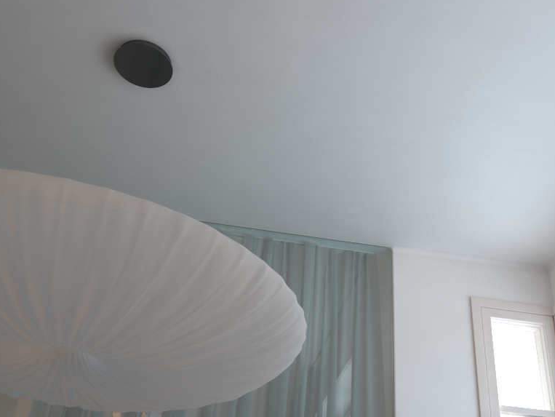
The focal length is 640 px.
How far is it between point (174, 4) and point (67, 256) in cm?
131

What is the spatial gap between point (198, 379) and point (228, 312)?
15.4 inches

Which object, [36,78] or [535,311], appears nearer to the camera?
[36,78]

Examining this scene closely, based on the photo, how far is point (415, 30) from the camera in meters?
2.46

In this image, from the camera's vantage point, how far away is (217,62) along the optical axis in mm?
2687

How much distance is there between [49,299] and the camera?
1582 mm

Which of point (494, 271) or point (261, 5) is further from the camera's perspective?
point (494, 271)

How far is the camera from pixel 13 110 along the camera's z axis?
9.97ft

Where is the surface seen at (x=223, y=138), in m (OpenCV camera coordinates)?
(-0.25, -0.33, 3.07)

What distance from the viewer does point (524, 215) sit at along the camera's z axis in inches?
133

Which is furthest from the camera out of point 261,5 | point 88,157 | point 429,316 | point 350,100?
point 429,316

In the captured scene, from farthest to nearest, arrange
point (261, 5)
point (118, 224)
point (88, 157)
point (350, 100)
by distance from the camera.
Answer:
point (88, 157) → point (350, 100) → point (261, 5) → point (118, 224)

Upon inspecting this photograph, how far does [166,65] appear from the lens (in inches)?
105

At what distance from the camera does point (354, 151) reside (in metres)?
3.06

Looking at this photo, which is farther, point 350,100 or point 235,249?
point 350,100

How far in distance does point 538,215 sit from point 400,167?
845mm

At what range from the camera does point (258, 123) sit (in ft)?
9.72

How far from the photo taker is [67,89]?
2.89 metres

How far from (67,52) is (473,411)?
257cm

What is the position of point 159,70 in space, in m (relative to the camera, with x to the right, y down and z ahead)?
(-0.48, -0.57, 2.70)

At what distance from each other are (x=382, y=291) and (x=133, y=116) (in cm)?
163

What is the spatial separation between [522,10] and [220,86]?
48.4 inches

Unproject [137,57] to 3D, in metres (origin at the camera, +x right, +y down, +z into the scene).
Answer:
(-0.57, -0.60, 2.66)
